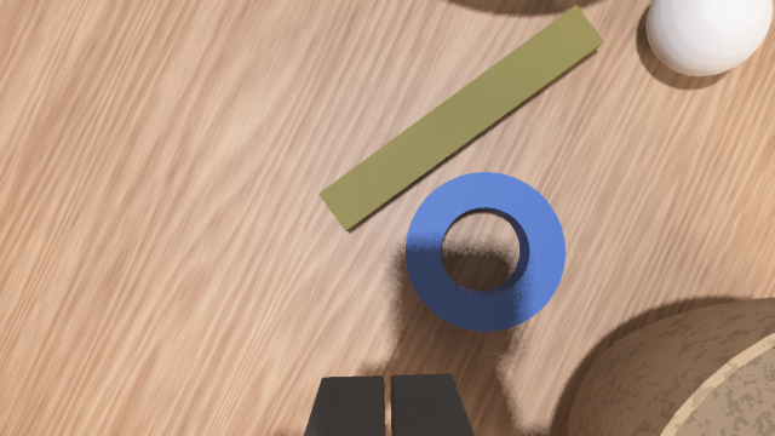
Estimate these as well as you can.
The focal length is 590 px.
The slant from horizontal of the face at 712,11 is 24°.
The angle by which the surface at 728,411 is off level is 0°.
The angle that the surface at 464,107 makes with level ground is 0°.
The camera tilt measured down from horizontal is 87°.
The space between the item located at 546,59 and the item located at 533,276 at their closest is 7 mm.
